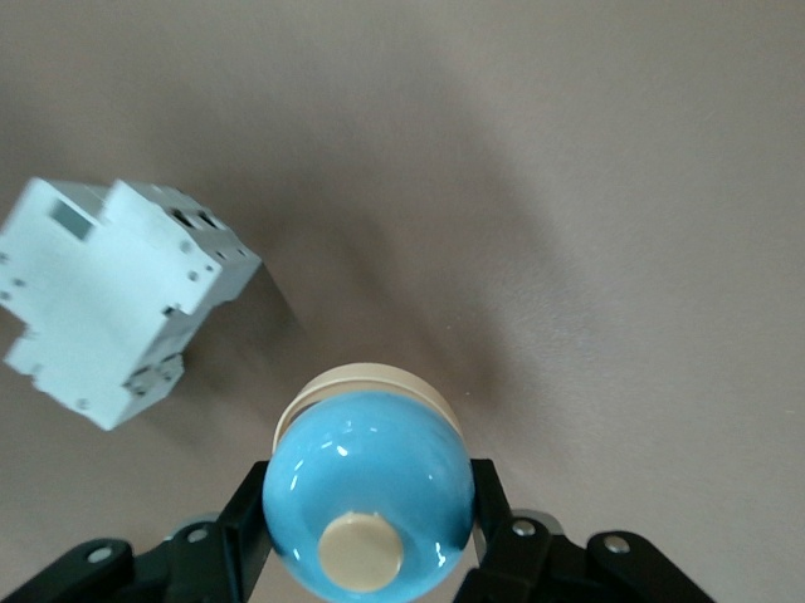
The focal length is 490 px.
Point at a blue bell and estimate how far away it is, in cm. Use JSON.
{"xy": [367, 483], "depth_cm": 11.7}
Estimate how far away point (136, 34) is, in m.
0.177
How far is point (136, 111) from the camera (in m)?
0.181
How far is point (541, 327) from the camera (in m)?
0.182
